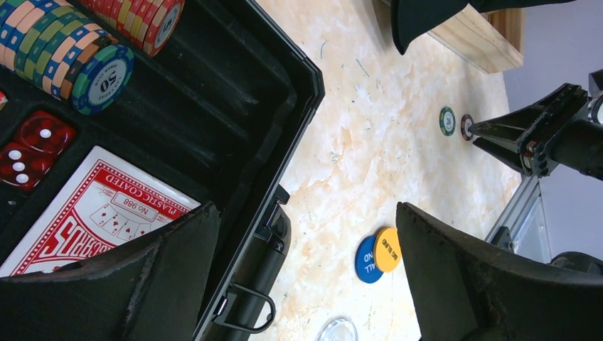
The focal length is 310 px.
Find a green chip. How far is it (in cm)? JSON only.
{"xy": [446, 114], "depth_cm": 42.3}
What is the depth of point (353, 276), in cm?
30.6
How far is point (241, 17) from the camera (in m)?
0.186
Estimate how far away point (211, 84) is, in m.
0.207
